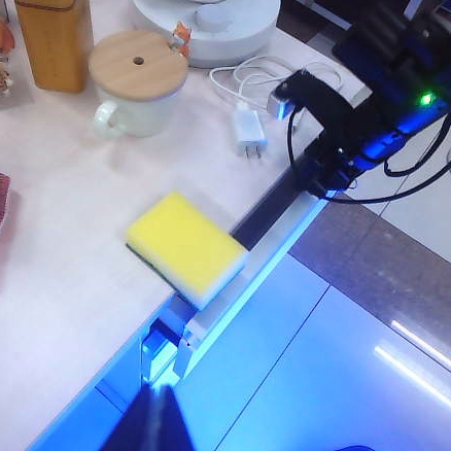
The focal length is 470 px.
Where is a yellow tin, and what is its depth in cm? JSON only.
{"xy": [53, 21], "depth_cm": 48.8}
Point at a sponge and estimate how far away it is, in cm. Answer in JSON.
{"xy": [186, 247], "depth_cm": 44.3}
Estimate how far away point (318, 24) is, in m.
1.97
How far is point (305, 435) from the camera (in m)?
1.10
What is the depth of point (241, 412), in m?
1.12
